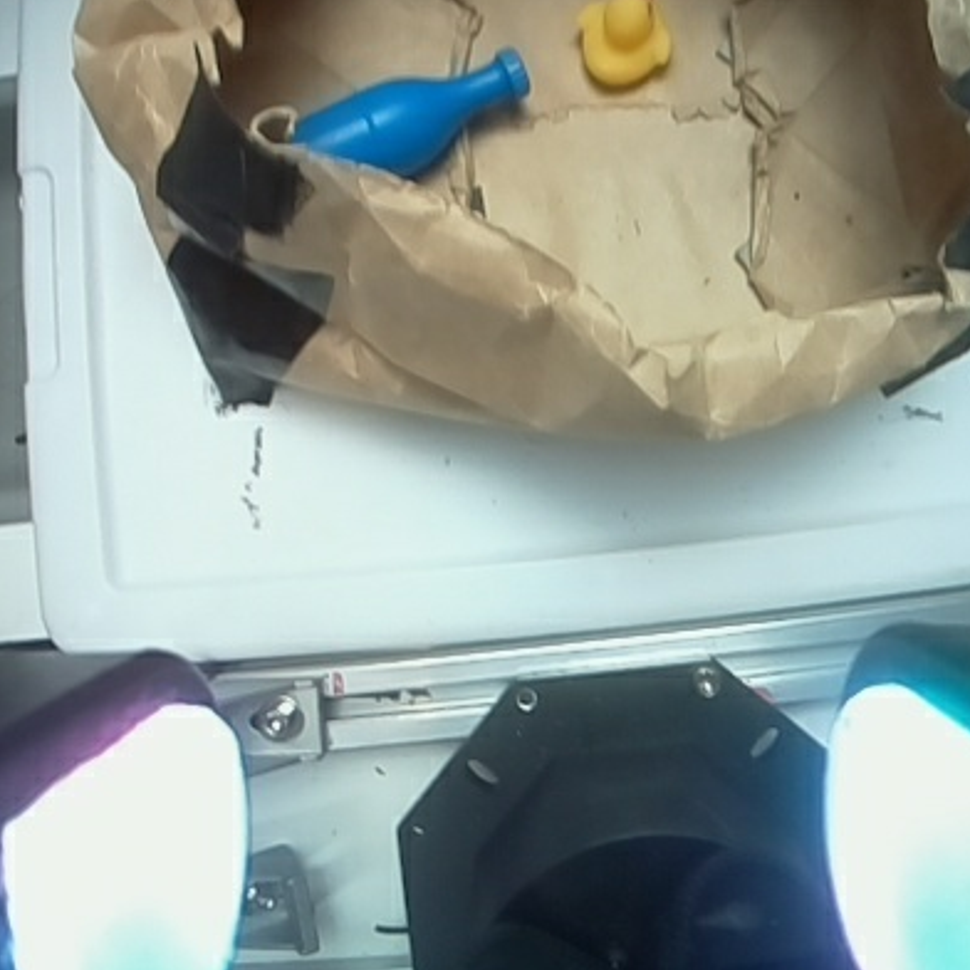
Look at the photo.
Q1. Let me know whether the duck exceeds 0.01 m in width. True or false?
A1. True

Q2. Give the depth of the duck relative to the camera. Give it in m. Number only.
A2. 0.284

